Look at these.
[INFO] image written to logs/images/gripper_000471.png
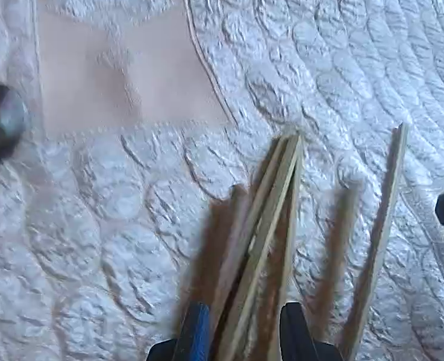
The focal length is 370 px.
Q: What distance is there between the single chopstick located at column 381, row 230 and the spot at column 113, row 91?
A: 16.7 cm
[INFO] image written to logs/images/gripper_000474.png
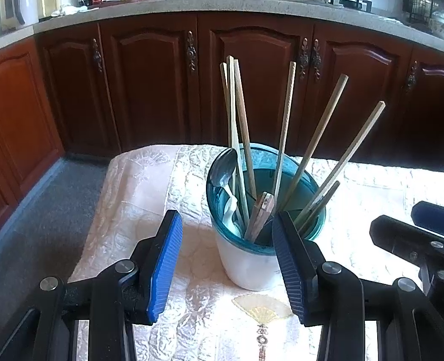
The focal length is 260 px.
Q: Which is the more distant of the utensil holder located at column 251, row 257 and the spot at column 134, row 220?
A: the spot at column 134, row 220
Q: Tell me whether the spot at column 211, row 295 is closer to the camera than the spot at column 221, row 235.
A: no
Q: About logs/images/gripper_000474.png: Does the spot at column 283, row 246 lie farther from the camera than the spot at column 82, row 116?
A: no
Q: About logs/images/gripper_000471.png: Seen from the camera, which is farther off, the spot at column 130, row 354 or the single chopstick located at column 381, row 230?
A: the single chopstick located at column 381, row 230
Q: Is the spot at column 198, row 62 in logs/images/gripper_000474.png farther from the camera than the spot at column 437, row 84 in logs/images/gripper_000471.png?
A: yes
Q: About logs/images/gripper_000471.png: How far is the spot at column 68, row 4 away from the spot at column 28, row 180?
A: 11.5 cm
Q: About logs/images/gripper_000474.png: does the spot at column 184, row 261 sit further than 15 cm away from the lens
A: yes
